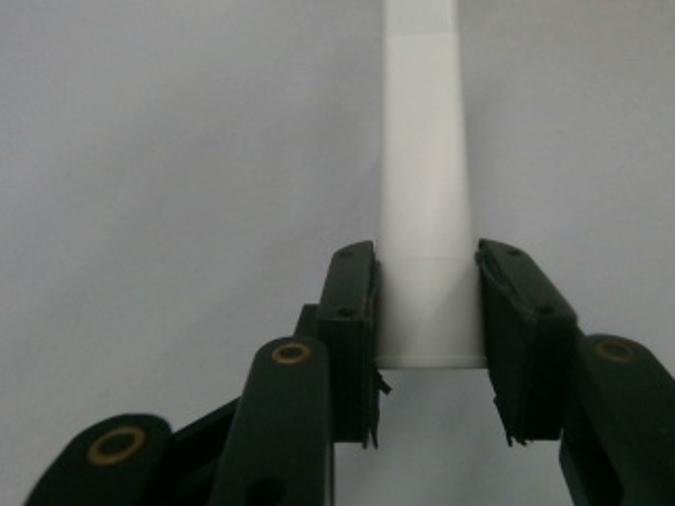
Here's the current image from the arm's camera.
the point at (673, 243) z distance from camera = 14 centimetres
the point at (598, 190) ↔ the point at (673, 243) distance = 3 centimetres
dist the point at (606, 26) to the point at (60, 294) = 21 centimetres
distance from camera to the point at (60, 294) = 15 centimetres
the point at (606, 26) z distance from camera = 16 centimetres
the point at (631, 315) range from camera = 13 centimetres
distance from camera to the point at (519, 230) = 14 centimetres
